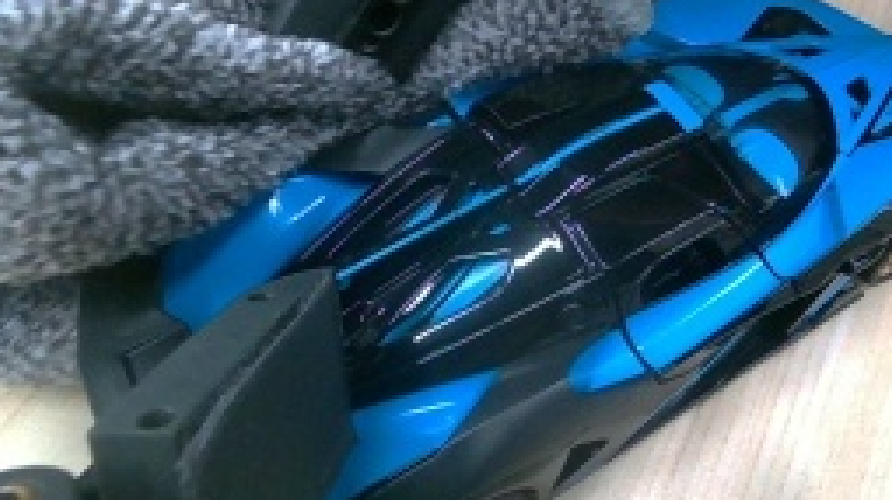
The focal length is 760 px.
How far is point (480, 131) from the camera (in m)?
0.120
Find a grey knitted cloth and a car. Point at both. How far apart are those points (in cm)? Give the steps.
Grey knitted cloth: pixel (68, 103), depth ~ 10.4 cm
Car: pixel (582, 239), depth ~ 11.0 cm
Difference across the image ~ 7.3 cm
Depth difference = 11.0 - 10.4 = 0.6 cm
Straight-line distance = sqrt(difference across the image**2 + depth difference**2) = sqrt(7.3**2 + 0.6**2) = 7.3 cm
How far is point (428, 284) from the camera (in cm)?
10.9
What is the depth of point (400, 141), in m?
0.124
